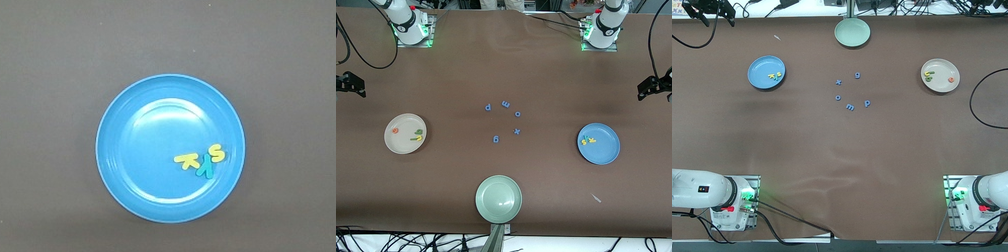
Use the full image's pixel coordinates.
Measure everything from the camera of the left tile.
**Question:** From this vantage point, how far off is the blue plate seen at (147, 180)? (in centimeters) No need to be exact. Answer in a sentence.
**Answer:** I'd say 54 cm.

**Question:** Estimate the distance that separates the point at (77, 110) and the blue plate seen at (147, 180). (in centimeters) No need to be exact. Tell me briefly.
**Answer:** Close to 14 cm.

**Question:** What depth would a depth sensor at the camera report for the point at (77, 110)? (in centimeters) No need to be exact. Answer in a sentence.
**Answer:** I'd say 54 cm.

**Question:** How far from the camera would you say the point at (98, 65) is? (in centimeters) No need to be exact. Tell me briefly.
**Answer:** 54 cm from the camera.

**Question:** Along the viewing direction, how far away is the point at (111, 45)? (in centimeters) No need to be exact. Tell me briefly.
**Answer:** About 54 cm from the camera.

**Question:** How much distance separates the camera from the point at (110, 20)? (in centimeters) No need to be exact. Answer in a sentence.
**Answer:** I'd say 55 cm.

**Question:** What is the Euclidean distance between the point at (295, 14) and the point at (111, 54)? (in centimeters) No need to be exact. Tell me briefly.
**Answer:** About 26 cm, straight-line.

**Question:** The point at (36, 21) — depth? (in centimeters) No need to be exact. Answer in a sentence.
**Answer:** Its depth is about 54 cm.

